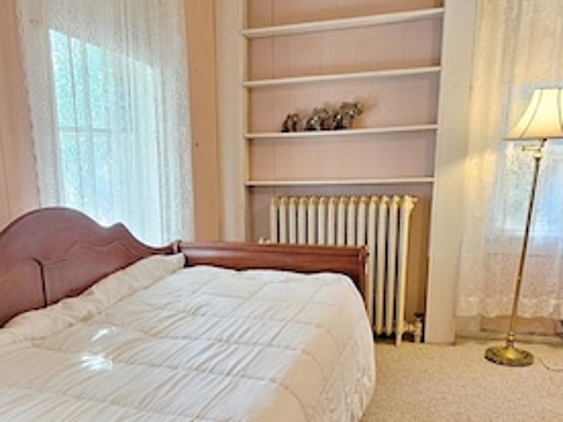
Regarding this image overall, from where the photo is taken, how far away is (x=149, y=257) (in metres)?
2.76

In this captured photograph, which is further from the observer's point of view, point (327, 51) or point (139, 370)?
point (327, 51)

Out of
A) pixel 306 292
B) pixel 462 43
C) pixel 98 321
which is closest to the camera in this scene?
pixel 98 321

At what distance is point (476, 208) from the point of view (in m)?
3.81

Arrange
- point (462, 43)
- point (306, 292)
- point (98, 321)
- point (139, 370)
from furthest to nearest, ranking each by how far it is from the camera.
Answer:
point (462, 43)
point (306, 292)
point (98, 321)
point (139, 370)

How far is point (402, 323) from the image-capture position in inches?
152

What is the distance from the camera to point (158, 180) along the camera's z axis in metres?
2.97

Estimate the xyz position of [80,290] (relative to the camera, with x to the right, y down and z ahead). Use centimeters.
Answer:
(-81, 32, 225)

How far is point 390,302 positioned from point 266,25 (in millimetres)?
2008

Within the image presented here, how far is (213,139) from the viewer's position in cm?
398

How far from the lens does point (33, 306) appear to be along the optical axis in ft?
6.50

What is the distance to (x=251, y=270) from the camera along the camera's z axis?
118 inches

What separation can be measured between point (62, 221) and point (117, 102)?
67 centimetres

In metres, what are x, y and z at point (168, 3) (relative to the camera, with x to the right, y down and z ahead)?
(-0.60, -1.03, 3.17)

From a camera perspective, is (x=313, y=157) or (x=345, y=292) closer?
(x=345, y=292)

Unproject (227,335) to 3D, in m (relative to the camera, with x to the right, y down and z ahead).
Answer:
(-0.18, 0.42, 1.90)

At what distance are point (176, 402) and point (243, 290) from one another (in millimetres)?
1232

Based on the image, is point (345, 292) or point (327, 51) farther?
point (327, 51)

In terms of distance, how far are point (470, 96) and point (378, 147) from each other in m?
0.62

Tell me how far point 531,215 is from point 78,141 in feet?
8.50

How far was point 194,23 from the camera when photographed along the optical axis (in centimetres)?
371

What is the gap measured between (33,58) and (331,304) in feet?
4.68

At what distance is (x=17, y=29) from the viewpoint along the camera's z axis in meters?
2.10
